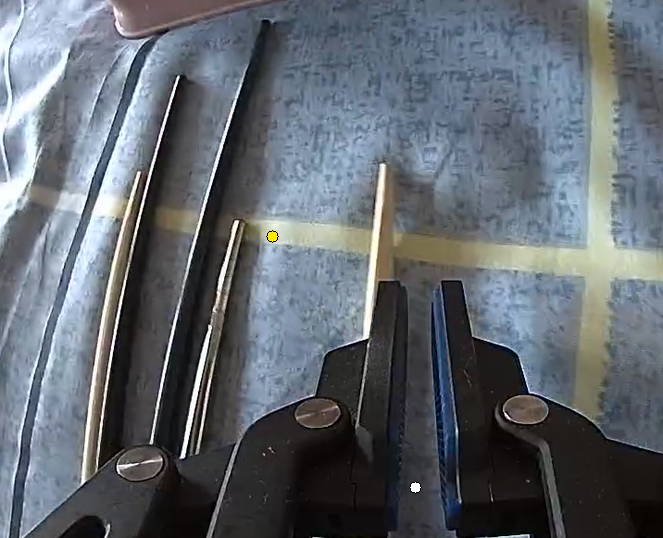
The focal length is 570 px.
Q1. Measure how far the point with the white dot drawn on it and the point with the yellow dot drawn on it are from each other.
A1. 3.1 inches

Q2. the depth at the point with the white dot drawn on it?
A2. 5.0 inches

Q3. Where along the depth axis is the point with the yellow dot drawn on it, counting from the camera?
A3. 6.4 inches

